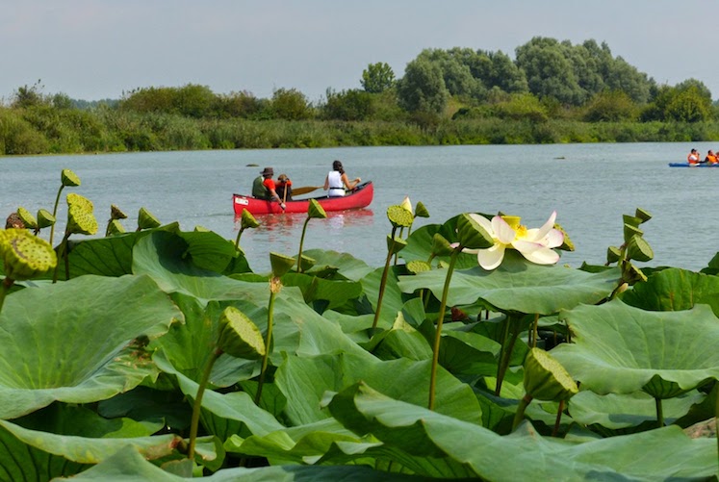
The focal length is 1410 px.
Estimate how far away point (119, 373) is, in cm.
251.7
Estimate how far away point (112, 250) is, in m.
3.543
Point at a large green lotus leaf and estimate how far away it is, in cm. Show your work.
Pixel: (518, 286)
Edges: (398, 284), (614, 286)
Span in pixels = sqrt((614 - 398)^2 + (286 - 284)^2) = 216 px
Physical span: about 46.4 cm
Distance from the camera = focal length * physical span / span in pixels = 1410 * 46.4 / 216 = 302.9 cm
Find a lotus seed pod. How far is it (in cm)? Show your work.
Pixel: (547, 377)
Edges: (526, 355), (568, 399)
Span in pixels = sqrt((568 - 526)^2 + (399 - 355)^2) = 61 px
Physical span: about 9.6 cm
Distance from the camera = focal length * physical span / span in pixels = 1410 * 9.6 / 61 = 221.9 cm
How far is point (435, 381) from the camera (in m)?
2.583
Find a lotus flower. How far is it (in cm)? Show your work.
Pixel: (518, 241)
Edges: (465, 249), (562, 241)
Span in pixels = sqrt((562 - 465)^2 + (249 - 241)^2) = 97 px
Physical span: about 21.3 cm
Distance from the camera = focal length * physical span / span in pixels = 1410 * 21.3 / 97 = 309.6 cm
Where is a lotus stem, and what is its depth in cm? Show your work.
Pixel: (439, 327)
Edges: (429, 408), (454, 250)
Span in pixels = sqrt((454 - 429)^2 + (408 - 250)^2) = 160 px
Physical span: about 28.9 cm
Distance from the camera = focal length * physical span / span in pixels = 1410 * 28.9 / 160 = 254.7 cm
